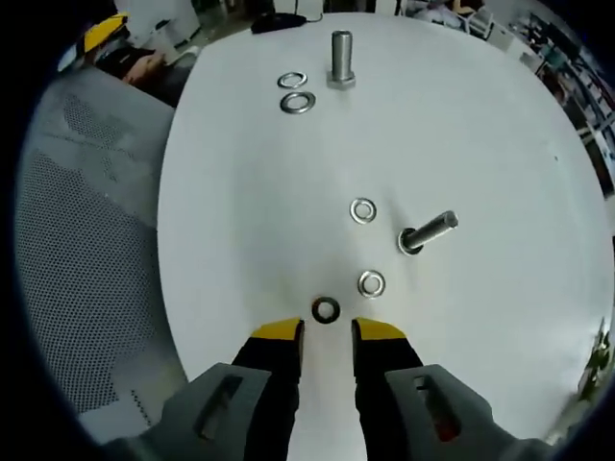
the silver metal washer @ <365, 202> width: 1.9 cm
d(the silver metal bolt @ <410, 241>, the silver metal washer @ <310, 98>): 16.7 cm
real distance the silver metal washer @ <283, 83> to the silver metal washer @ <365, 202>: 17.2 cm
